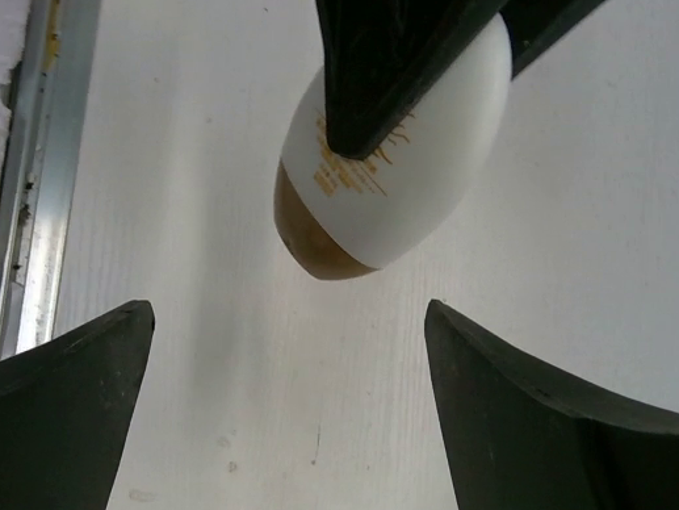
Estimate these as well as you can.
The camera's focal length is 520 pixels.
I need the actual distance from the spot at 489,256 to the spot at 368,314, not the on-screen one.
9.3 centimeters.
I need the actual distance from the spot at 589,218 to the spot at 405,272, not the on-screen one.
14.5 centimeters.
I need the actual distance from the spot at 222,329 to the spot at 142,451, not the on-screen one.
8.1 centimeters.
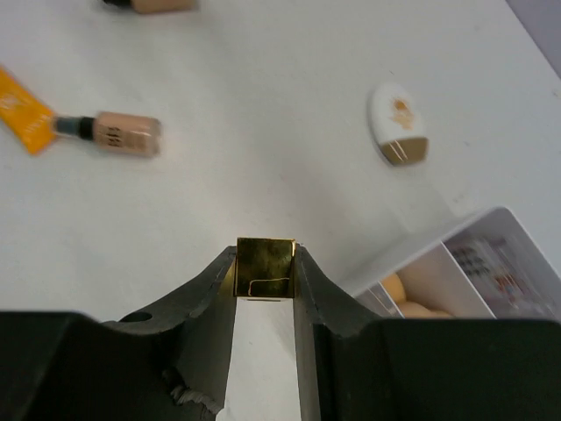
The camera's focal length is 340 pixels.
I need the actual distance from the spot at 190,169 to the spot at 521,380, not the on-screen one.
34.6 centimeters.
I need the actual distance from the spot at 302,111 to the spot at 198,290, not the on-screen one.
32.3 centimeters.
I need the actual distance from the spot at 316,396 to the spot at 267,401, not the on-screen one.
29.1 centimeters.
